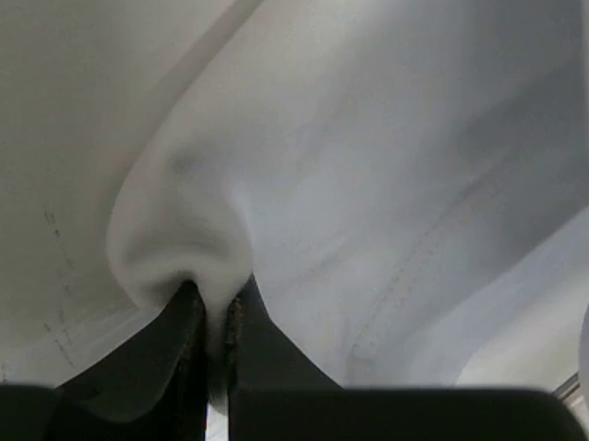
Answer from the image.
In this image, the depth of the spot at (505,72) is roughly 16.9 cm.
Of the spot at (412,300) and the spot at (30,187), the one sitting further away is the spot at (412,300).
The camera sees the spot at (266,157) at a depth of 13.2 cm.
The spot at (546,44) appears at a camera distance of 17.1 cm.
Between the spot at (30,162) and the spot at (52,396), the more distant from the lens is the spot at (30,162).
